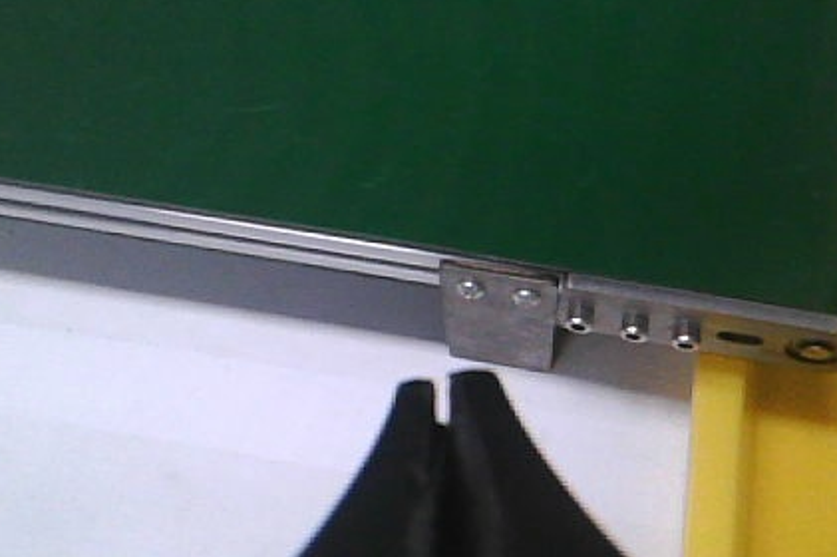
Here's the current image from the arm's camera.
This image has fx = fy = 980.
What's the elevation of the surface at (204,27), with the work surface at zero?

It's 0.071 metres up.

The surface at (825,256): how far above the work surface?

It's 0.069 metres up.

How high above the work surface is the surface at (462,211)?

It's 0.070 metres up.

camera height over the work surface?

The camera is at 0.309 metres.

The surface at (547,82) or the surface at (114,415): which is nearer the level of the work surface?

It's the surface at (114,415).

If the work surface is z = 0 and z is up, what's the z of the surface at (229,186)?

It's 0.071 metres up.

